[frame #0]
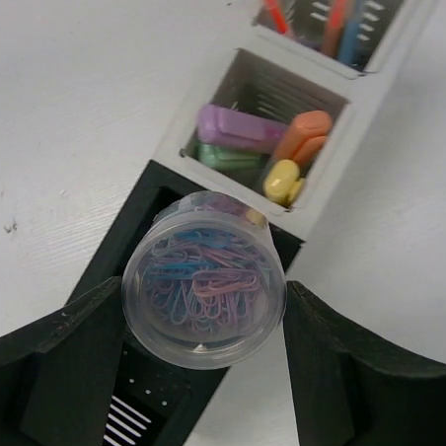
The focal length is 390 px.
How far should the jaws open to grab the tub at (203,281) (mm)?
Roughly 61 mm.

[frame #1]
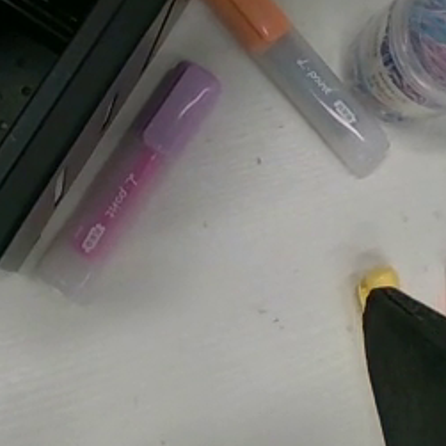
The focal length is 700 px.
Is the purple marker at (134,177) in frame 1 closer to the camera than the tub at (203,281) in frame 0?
No.

